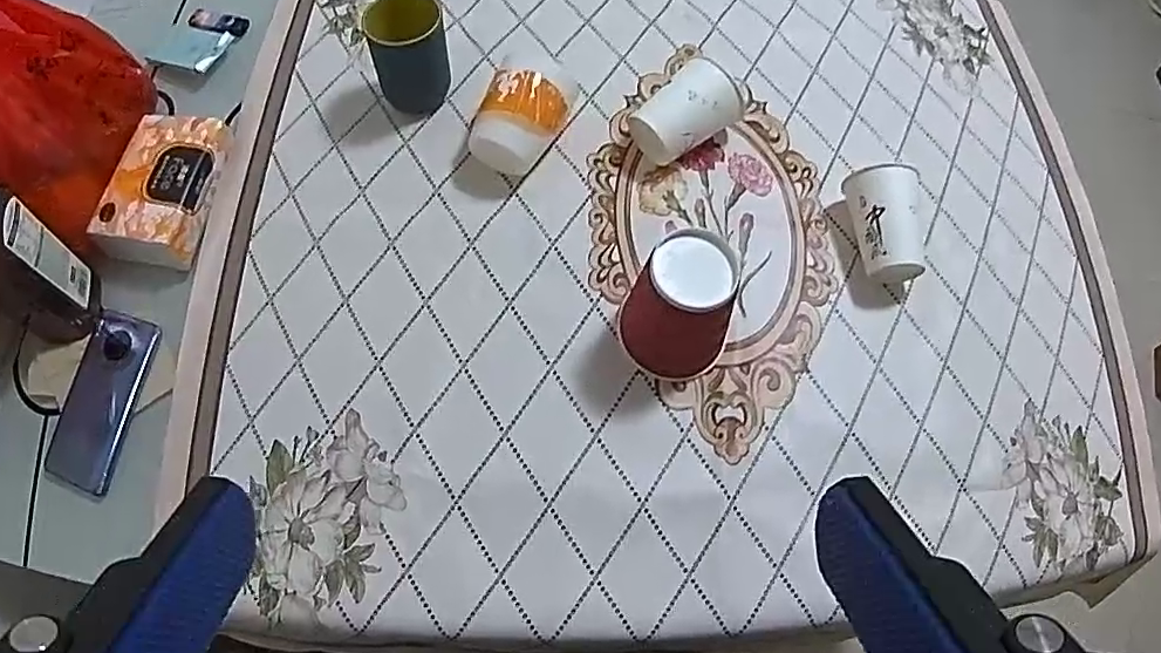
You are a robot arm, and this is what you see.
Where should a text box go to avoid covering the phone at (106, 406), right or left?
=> Right.
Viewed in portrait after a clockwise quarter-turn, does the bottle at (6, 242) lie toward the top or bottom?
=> Top.
